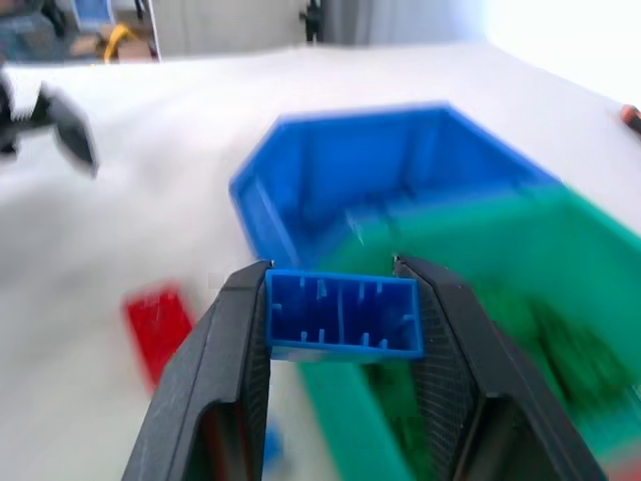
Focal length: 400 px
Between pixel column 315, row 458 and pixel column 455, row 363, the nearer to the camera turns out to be pixel column 455, row 363.
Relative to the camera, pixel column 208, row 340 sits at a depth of 6.7 cm.
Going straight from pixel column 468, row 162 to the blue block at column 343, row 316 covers 26.4 cm.
